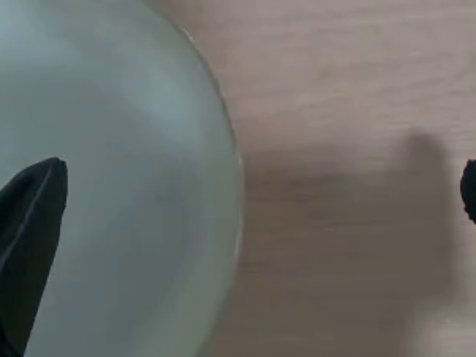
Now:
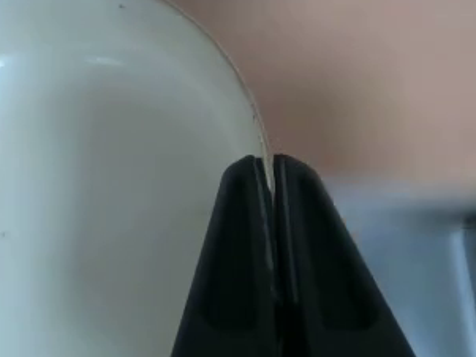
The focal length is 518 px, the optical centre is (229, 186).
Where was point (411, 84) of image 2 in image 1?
[460, 320]
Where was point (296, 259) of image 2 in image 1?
on the gripper
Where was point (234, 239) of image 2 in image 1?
on the gripper
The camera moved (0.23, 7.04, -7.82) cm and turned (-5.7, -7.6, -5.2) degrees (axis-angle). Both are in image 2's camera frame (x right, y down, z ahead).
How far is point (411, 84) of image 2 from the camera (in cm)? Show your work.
In image 1: (460, 320)
Lens distortion: small
Corrected for the turn = (460, 320) rotated by (5.7, 7.6, 5.2) degrees = (529, 298)
Parallax in y = 298 - 84 = 214 px
Pixels from centre = 298 - 186 = 112 px
Depth = (focal length × move down - pixels from centre × move ahead) / parallax = (518 × 7.04 - 112 × (-7.82)) / 214 = (3646.72 - (-875.84)) / 214 = 4522.56 / 214 = 21.1 cm
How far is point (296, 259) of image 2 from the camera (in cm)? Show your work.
In image 1: it moves with the camera, so can't triangulate
Estimated depth ≈ 9.0 cm
